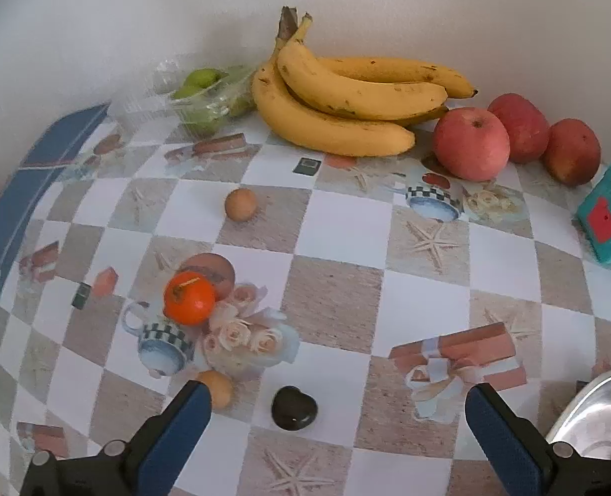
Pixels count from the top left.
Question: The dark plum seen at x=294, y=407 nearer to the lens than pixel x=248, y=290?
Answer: Yes.

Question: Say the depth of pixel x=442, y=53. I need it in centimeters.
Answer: 28.2 centimeters.

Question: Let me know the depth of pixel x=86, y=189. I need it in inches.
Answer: 11.9 inches.

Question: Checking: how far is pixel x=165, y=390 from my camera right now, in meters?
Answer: 0.185 meters.

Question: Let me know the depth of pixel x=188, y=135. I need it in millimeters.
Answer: 330 millimeters.

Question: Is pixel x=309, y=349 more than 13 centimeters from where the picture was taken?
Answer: Yes.

